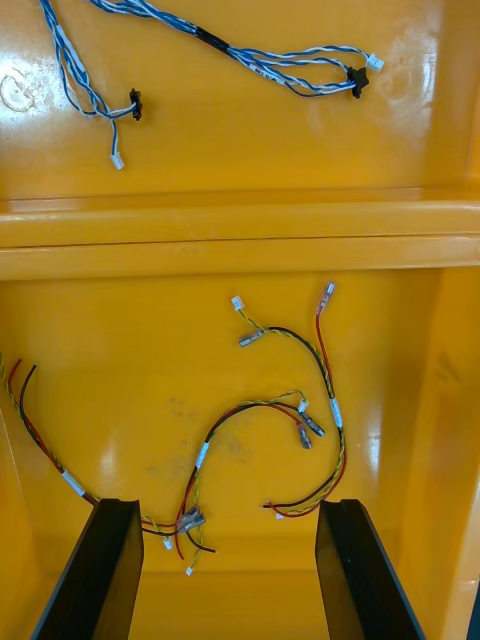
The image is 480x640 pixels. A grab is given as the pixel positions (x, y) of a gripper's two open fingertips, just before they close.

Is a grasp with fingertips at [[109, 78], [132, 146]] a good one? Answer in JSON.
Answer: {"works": true}

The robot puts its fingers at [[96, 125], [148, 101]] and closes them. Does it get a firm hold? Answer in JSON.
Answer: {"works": false, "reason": "slips"}

